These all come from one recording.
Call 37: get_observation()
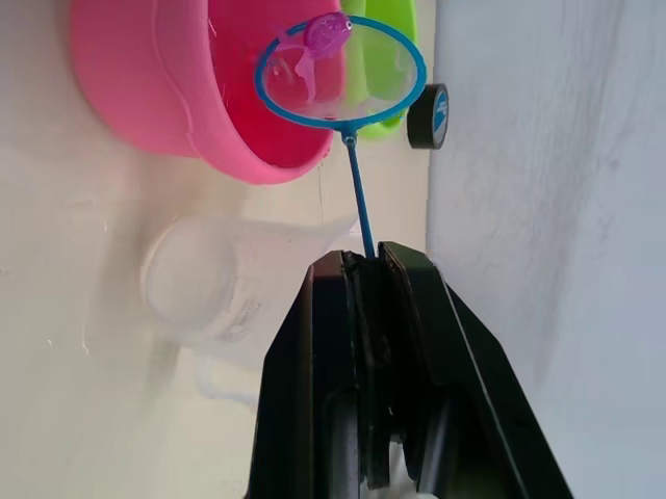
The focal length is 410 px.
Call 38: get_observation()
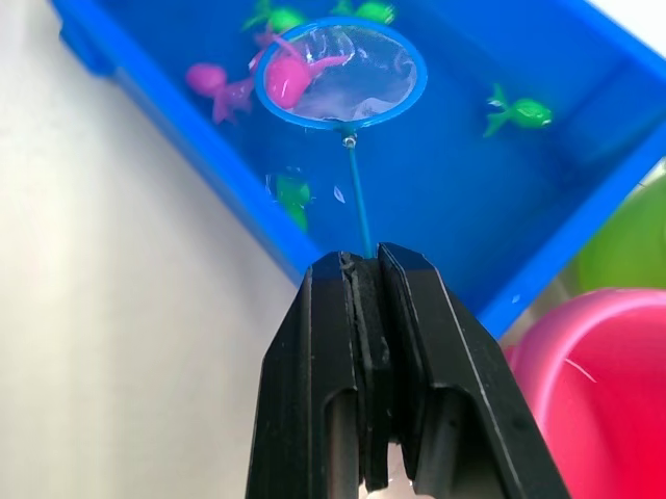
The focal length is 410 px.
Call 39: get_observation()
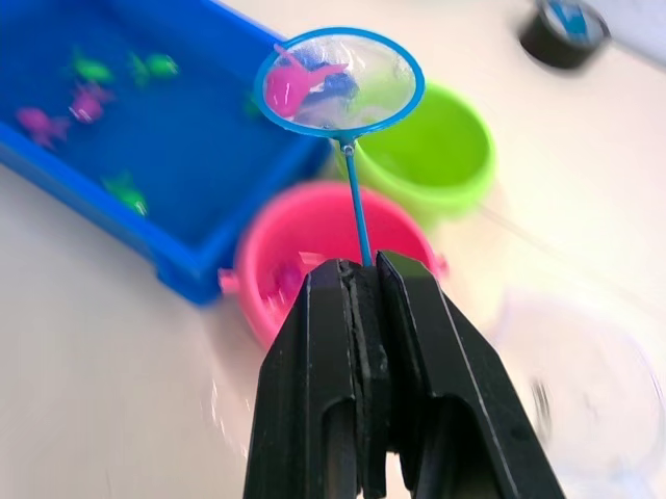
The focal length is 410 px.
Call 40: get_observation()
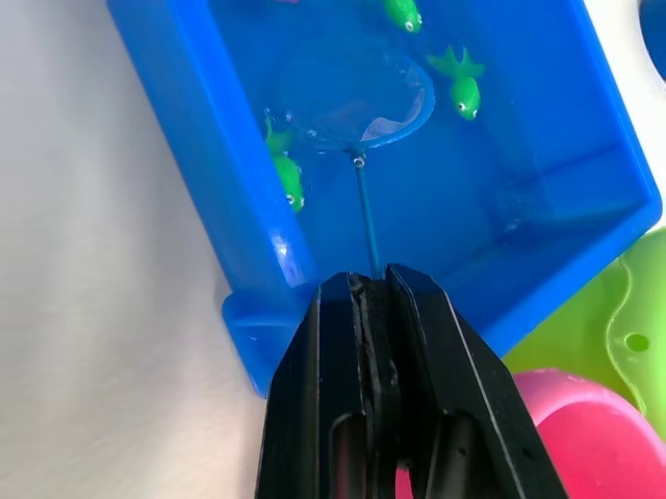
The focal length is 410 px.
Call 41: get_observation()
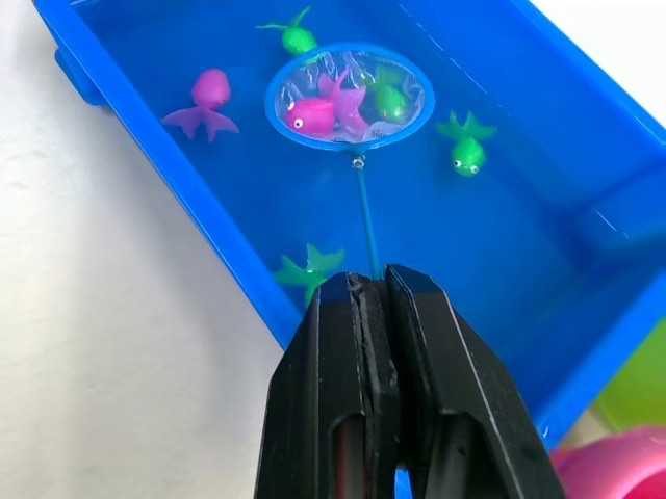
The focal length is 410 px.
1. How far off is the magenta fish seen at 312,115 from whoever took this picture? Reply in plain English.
Estimated at 18.9 centimeters.
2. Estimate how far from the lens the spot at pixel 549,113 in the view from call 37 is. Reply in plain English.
Roughly 63.2 centimeters from the viewpoint.
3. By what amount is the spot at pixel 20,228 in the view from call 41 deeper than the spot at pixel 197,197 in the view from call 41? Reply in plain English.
The spot at pixel 20,228 in the view from call 41 is 4.8 centimeters farther back.
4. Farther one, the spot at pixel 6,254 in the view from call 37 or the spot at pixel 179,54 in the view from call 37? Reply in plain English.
It's the spot at pixel 6,254 in the view from call 37.
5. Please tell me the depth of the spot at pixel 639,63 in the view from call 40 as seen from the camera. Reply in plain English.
The depth is 36.6 centimeters.
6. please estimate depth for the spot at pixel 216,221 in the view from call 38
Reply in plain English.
22.8 centimeters or so.
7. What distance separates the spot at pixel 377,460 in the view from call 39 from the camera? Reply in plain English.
Maybe 6.3 centimeters.
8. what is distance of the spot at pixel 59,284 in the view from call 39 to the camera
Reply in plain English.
Roughly 28.2 centimeters.
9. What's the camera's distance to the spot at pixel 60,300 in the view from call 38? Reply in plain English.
The spot at pixel 60,300 in the view from call 38 sits about 20.7 centimeters away.
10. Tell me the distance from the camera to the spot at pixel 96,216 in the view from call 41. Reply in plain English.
The spot at pixel 96,216 in the view from call 41 sits about 20.0 centimeters away.
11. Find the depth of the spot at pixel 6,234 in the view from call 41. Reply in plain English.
Depth: 19.2 centimeters.
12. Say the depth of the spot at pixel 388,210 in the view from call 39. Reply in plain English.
It's roughly 26.5 centimeters from the lens.
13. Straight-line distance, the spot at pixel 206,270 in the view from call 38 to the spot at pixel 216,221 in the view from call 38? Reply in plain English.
About 2.9 centimeters, straight-line.
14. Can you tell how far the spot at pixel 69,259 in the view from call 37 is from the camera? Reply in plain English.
19.1 centimeters from the camera.
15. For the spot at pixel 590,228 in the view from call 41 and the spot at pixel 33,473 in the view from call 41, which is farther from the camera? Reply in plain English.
The spot at pixel 590,228 in the view from call 41 is the more distant one.
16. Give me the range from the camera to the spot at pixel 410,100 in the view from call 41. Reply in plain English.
The spot at pixel 410,100 in the view from call 41 sits about 18.8 centimeters away.
